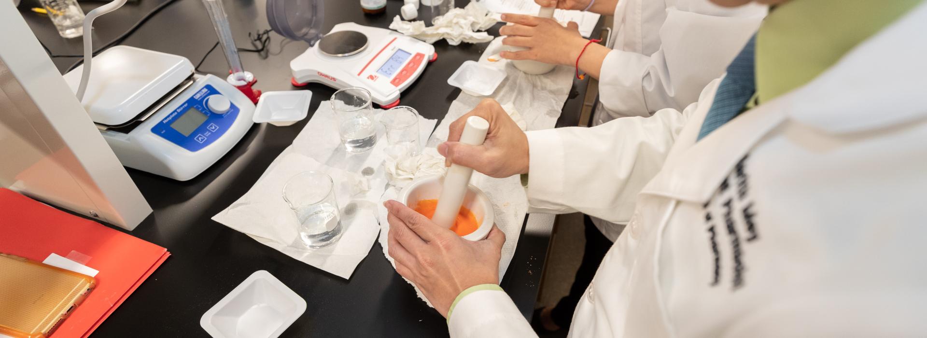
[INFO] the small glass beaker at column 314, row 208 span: 9.5 centimetres
